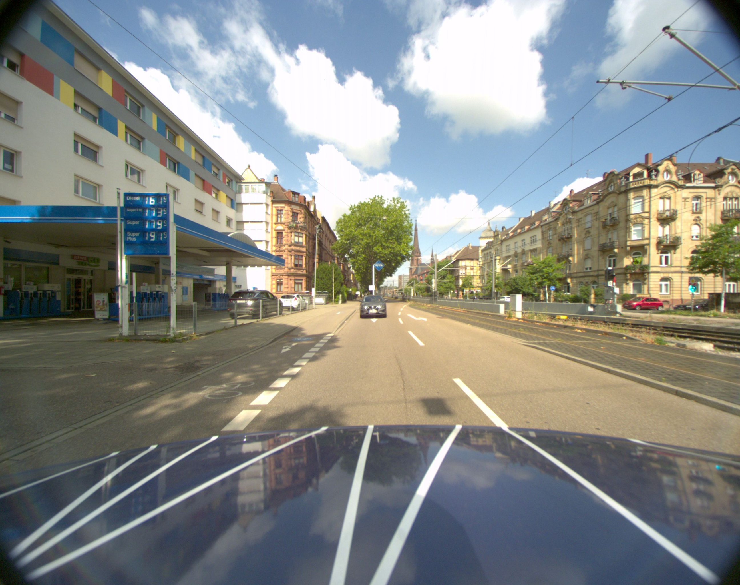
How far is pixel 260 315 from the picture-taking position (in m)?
13.1

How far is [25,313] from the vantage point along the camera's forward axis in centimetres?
1420

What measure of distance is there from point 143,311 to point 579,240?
5772 cm

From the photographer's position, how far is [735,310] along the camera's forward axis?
21172 mm

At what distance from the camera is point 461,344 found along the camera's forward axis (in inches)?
318

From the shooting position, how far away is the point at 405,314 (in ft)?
68.9

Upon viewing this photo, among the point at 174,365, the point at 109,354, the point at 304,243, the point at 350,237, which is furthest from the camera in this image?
the point at 350,237

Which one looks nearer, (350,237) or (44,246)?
(44,246)

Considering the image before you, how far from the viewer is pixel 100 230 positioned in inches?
457

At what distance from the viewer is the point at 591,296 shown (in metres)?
35.1

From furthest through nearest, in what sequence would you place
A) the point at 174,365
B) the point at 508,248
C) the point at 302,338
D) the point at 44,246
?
the point at 508,248 > the point at 44,246 > the point at 302,338 > the point at 174,365

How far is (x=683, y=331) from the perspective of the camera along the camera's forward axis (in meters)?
12.6

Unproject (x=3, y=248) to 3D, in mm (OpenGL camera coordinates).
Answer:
(-19053, 2449, -13474)

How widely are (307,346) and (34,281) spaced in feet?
63.8

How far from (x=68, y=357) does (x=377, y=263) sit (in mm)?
42224

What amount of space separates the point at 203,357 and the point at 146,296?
11151mm

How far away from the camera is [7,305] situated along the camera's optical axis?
46.6 ft

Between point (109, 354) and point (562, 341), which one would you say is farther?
point (562, 341)

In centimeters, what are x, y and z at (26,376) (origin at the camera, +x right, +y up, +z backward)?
(-666, -157, -502)

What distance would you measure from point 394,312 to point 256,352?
1620 centimetres

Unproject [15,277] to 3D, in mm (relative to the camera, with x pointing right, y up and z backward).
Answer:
(-23979, 1231, -17511)

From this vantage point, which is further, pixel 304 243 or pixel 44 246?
pixel 304 243

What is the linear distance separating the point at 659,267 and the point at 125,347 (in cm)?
5329
